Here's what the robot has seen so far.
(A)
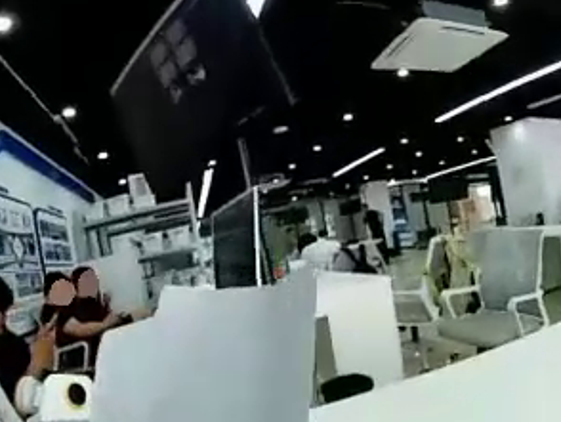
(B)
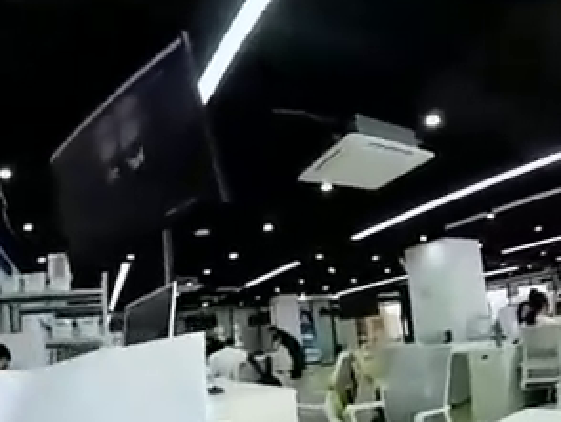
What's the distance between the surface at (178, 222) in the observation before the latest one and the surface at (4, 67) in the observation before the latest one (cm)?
Roughly 298 centimeters.

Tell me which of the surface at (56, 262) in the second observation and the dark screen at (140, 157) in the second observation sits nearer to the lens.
The dark screen at (140, 157) in the second observation.

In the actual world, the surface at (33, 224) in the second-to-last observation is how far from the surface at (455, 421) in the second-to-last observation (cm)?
Roughly 365 centimeters.

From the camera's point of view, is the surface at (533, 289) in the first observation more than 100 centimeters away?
Yes.

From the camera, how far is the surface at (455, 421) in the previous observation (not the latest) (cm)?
Roughly 45 centimeters.

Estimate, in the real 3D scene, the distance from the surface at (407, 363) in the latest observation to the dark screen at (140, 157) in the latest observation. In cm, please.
Roughly 228 centimeters.

